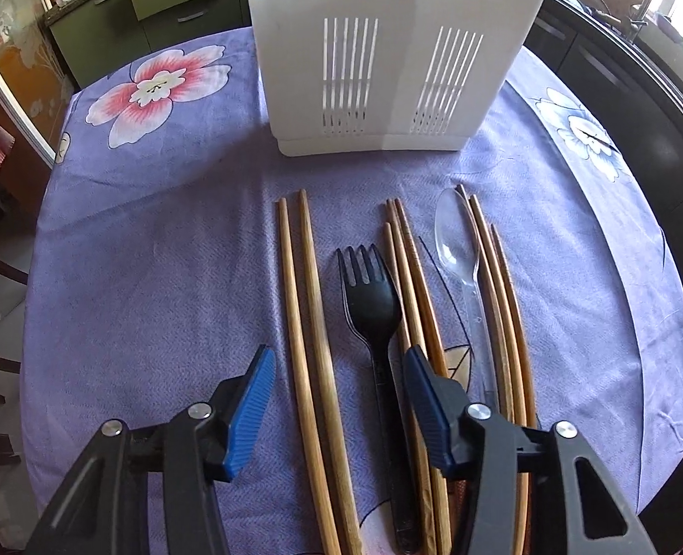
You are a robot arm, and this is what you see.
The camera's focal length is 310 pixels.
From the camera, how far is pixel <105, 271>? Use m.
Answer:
0.150 m, roughly.
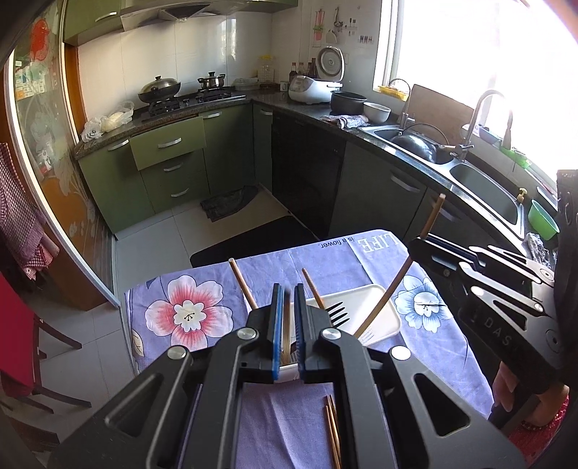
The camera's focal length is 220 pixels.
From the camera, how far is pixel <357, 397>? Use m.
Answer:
0.048 m, roughly.
